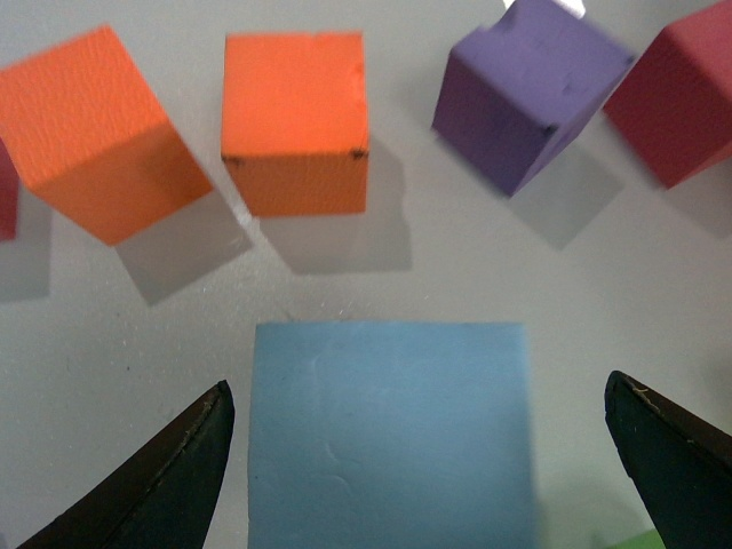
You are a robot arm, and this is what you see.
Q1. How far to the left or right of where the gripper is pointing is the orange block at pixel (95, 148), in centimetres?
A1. left: 11.2 centimetres

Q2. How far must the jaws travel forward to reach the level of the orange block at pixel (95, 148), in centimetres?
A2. 9.7 centimetres

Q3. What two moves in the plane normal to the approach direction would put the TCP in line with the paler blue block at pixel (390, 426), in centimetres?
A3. left: 0.4 centimetres; down: 0.2 centimetres

